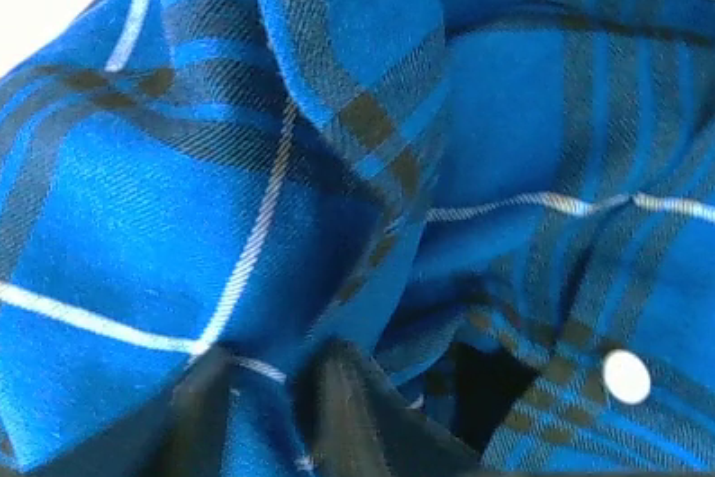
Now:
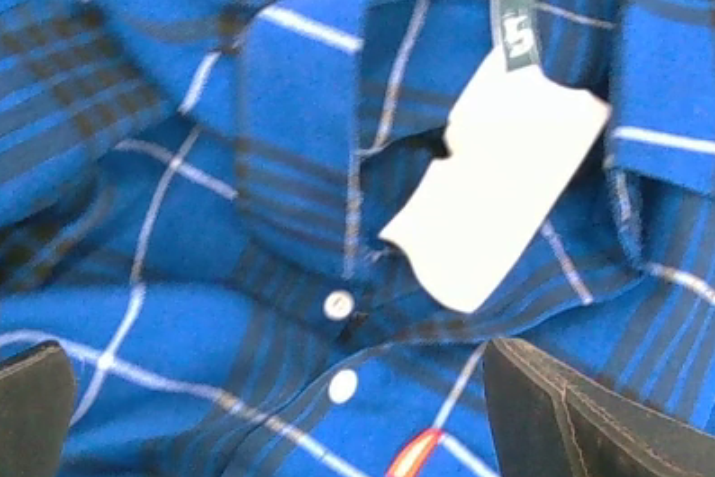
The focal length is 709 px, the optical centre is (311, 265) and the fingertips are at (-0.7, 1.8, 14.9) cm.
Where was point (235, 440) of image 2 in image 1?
[586, 234]
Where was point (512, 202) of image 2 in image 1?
out of view
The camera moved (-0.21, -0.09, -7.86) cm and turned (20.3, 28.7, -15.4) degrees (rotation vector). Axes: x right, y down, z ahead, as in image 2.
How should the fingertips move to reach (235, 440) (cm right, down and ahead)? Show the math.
Same point in image 1: (586, 234)
Lens distortion: small
Corrected for the turn = (586, 234) rotated by (-20.3, -28.7, 15.4) degrees = (186, 516)
Shift in y = 516 - 440 = 76 px
Pixels from centre = 516 - 265 = 251 px
Depth = (focal length · move down - pixels from centre · move ahead) / shift = (709 · (-0.09) - 251 · (-7.86)) / 76 = (-63.81 - (-1972.86)) / 76 = 1909.05 / 76 = 25.1 cm
Right of the camera = (x - centre x) · depth / focal length = (235 - 311) · 25.1 / 709 = -2.7 cm
Down from the camera = (y - centre y) · depth / focal length = (440 - 265) · 25.1 / 709 = 6.2 cm
From the fingertips = (right, down, depth) - fingertips = (-2.7, 6.2, 25.1) - (-0.7, 1.8, 14.9) = (-2.0, 4.4, 10.2) cm
Between the fingers? no
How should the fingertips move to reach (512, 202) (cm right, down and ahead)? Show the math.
Same point in image 1: out of view, so can't triangulate
Depth ≈ 26.3 cm
Right of the camera = (x - centre x) · depth / focal length = (512 - 311) · 26.3 / 709 = 7.5 cm
Down from the camera = (y - centre y) · depth / focal length = (202 - 265) · 26.3 / 709 = -2.3 cm
From the fingertips = (right, down, depth) - fingertips = (7.5, -2.3, 26.3) - (-0.7, 1.8, 14.9) = (8.2, -4.1, 11.4) cm
Between the fingers? no
